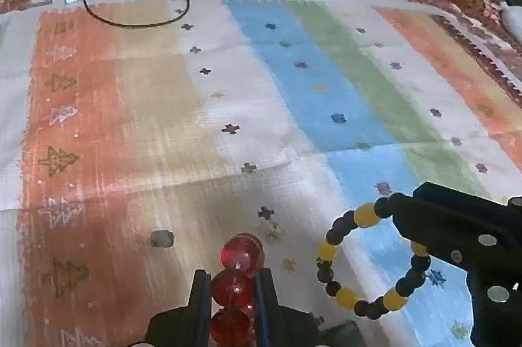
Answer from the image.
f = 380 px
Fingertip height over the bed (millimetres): 169
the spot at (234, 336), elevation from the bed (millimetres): 175
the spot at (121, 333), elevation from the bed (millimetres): 0
